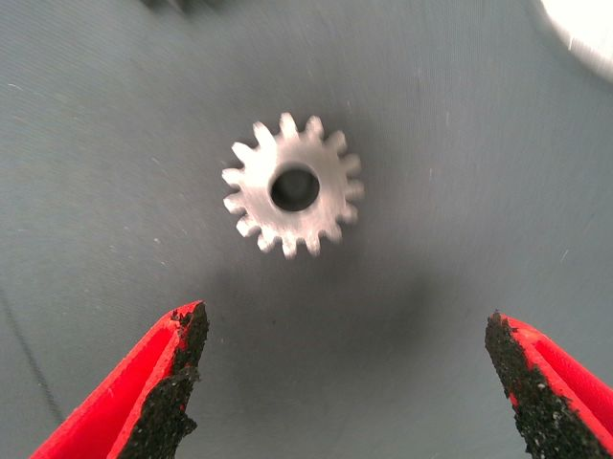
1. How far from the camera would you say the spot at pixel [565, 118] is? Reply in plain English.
Measured from the camera, the spot at pixel [565, 118] is 0.147 m away.
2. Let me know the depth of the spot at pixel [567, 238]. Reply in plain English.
The photo places the spot at pixel [567, 238] at a depth of 0.161 m.
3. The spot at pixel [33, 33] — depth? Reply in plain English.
The spot at pixel [33, 33] appears at a camera distance of 0.114 m.
